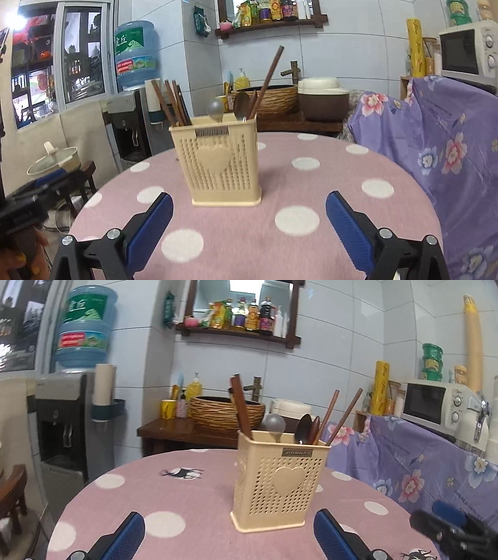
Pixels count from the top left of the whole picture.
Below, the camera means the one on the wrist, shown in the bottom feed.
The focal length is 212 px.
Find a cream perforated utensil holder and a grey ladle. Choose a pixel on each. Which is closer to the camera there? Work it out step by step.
Cream perforated utensil holder: pixel (277, 483), depth ≈ 30.4 cm
Grey ladle: pixel (275, 424), depth ≈ 34.6 cm
Comparison: 30.4 < 34.6
Closer: cream perforated utensil holder
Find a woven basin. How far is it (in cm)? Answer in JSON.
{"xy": [225, 412], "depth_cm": 89.2}
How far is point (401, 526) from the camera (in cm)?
34.0
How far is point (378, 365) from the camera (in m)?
1.00
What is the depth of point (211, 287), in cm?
106.9
